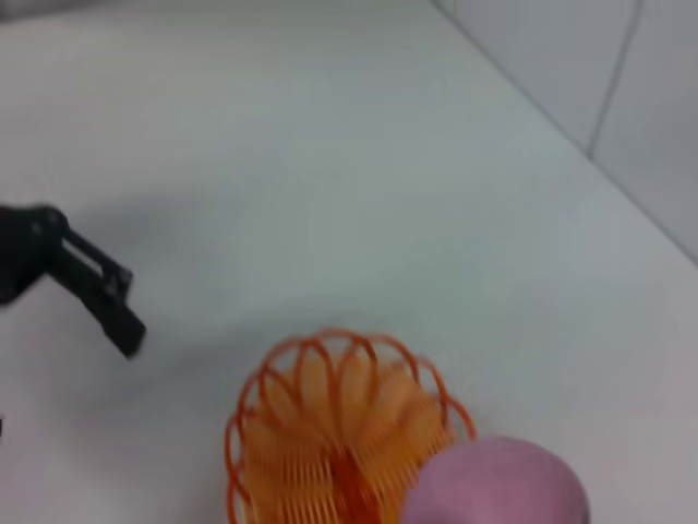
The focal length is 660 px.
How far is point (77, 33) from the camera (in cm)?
63.1
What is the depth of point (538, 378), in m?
0.398
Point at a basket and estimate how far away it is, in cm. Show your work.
Pixel: (340, 426)
Endpoints: (227, 426), (473, 426)
Size in pixels = 473 - 227 = 246 px
Actual size: about 13.9 cm
Depth = focal length * actual size / size in pixels = 660 * 13.9 / 246 = 37.3 cm
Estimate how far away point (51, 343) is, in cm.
41.2
